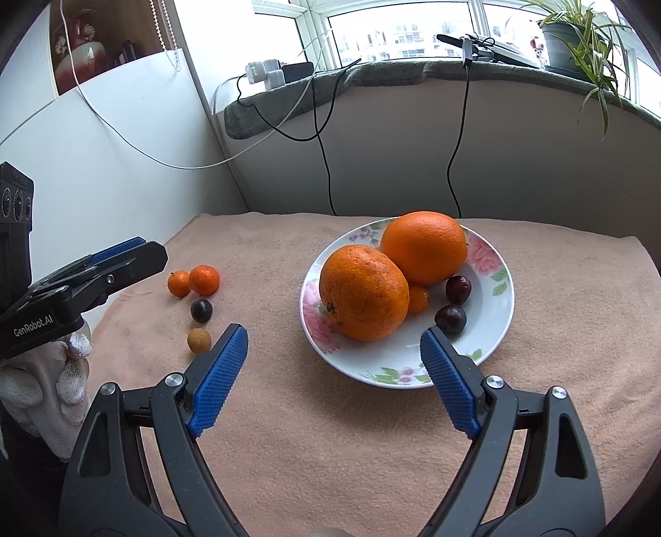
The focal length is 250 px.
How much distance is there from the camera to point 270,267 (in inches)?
11.82

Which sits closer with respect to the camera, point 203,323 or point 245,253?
point 203,323

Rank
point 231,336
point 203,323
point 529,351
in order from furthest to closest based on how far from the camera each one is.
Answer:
point 203,323 → point 529,351 → point 231,336

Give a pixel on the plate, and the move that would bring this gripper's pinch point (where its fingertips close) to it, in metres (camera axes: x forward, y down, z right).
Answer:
(496, 331), offset (0.016, 0.012, 0.113)

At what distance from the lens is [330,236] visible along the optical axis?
317 mm

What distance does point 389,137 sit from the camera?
0.37 meters

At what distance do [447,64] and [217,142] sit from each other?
1.664ft

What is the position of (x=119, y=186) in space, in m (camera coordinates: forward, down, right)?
(0.316, -0.131, -0.375)

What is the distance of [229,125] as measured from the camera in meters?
0.46

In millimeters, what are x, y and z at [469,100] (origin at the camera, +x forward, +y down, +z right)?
(280, -237, 202)

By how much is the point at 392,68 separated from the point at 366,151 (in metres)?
0.15

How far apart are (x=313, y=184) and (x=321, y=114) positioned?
0.480ft

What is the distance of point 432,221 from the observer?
189 mm

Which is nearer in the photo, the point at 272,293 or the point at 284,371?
the point at 284,371

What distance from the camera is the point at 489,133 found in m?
0.30

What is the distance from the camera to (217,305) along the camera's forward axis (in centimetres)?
27.9

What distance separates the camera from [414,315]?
0.20 m

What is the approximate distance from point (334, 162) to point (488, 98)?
0.29 meters
